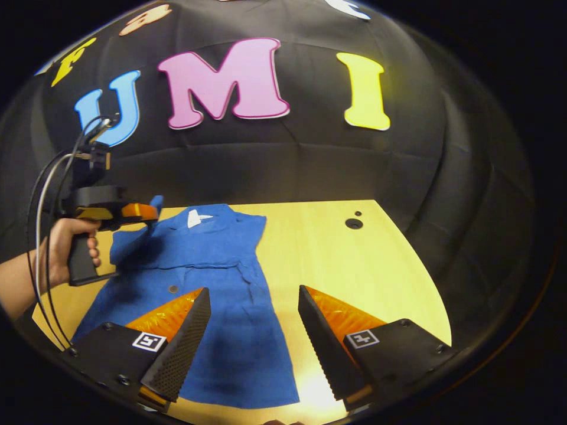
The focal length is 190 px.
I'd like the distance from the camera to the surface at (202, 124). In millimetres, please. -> 457 mm
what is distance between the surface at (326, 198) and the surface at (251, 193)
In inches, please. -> 10.3 in
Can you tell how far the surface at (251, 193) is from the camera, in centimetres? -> 63.1 cm
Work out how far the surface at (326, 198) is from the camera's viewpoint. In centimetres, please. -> 66.0 cm
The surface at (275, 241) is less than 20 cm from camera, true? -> No
